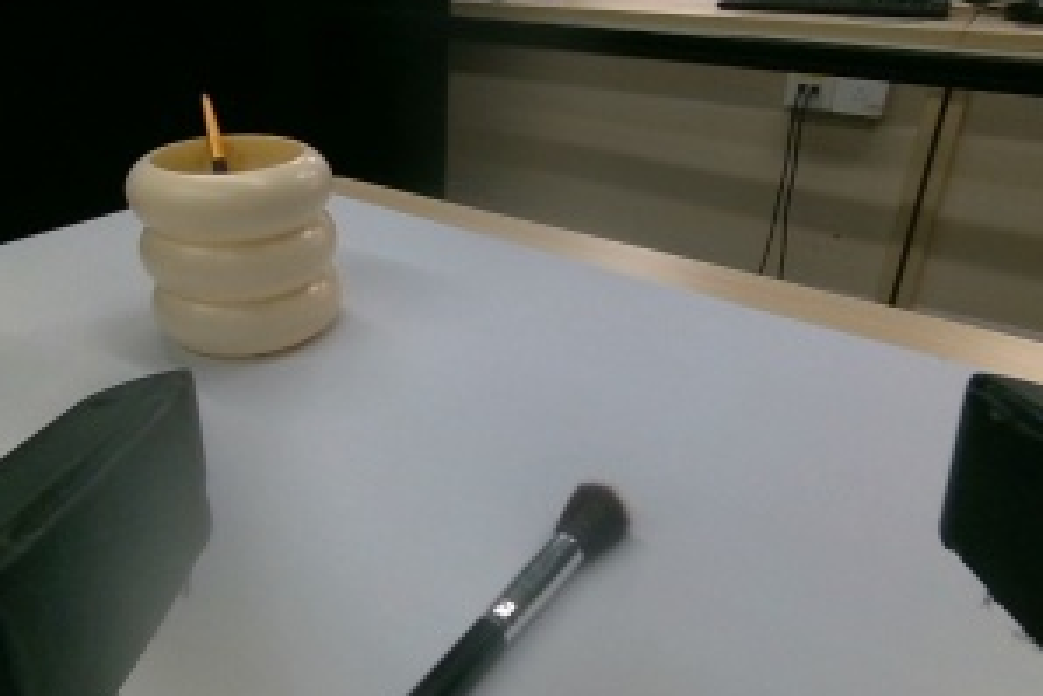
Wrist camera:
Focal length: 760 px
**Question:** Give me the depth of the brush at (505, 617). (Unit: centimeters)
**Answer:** 24 centimeters

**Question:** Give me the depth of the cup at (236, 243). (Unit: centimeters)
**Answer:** 37 centimeters

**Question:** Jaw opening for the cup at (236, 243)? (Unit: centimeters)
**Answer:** 10 centimeters

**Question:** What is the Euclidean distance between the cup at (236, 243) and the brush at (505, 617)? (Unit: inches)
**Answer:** 9 inches

